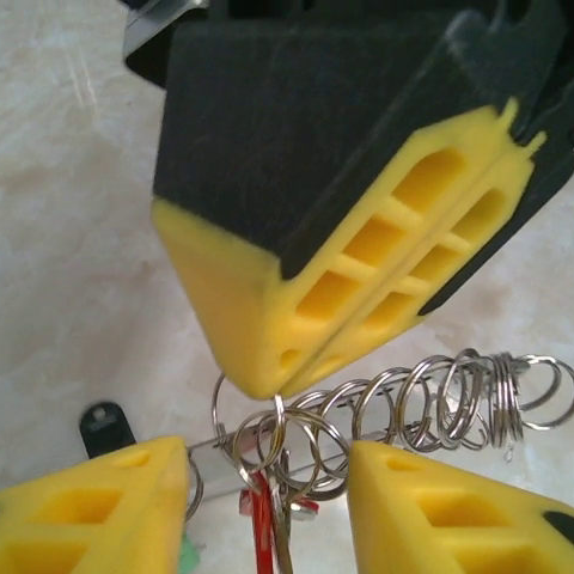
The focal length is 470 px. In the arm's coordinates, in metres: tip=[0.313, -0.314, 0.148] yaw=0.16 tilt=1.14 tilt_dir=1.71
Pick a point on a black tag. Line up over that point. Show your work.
Black tag: pixel (105, 425)
Going straight down, the gripper lands at: (254, 571)
Offset right in the picture: about -0.074 m
Offset up in the picture: about 0.063 m
Picture right, in the arm's axes = (cos(yaw), sin(yaw)) = (cos(0.16), sin(0.16)) = (0.987, 0.159)
Picture up, in the arm's axes = (-sin(yaw), cos(yaw)) = (-0.159, 0.987)
Move = offset right * picture right + offset up * picture up = -0.074 * (0.987, 0.159) + 0.063 * (-0.159, 0.987) = (-0.083, 0.050) m
Goal = tip + move = (0.313, -0.314) + (-0.083, 0.050) = (0.230, -0.264) m
Distance to move = sqrt((-0.083)^2 + 0.050^2) = 0.097 m
Lined up before the move (within 0.02 m)? 0.097 >= 0.02, so no
